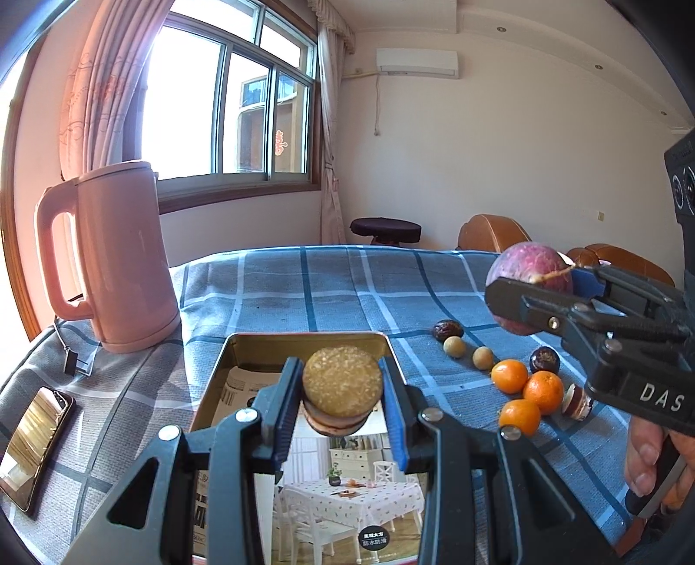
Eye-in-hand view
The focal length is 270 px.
| the stool at column 386, row 228 range from camera | 79.6 inches |
| the pink kettle at column 115, row 257 camera range | 8.9 inches |
| 3D dist the round brown sandwich biscuit at column 342, row 387 to the open metal tin at column 303, row 341 | 5.9 inches |
| distance from camera to the round brown sandwich biscuit at column 342, row 387 | 3.9 inches |
